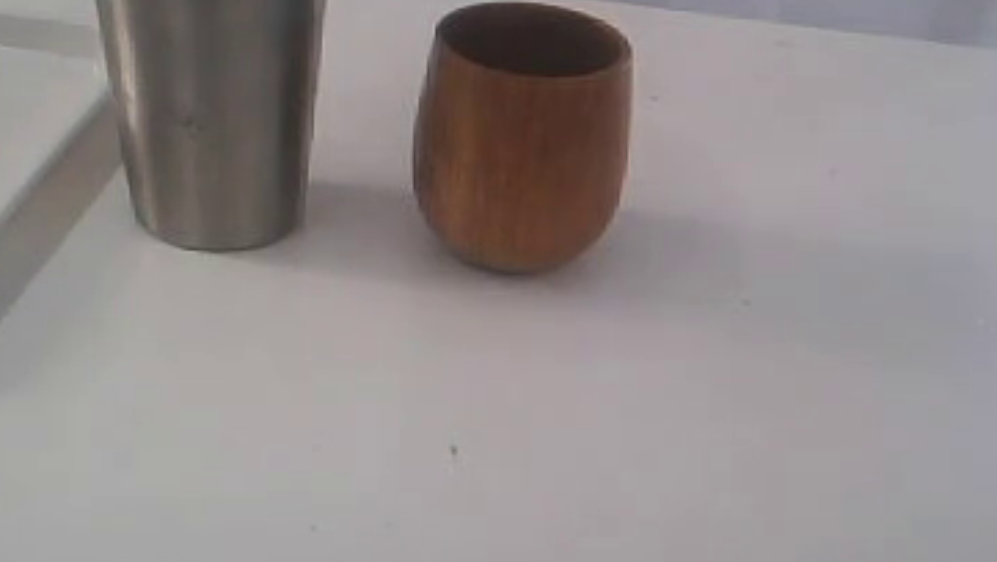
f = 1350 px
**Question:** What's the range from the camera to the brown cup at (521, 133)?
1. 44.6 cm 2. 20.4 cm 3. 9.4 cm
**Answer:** 1.

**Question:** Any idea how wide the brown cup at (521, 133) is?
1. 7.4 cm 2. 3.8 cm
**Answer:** 1.

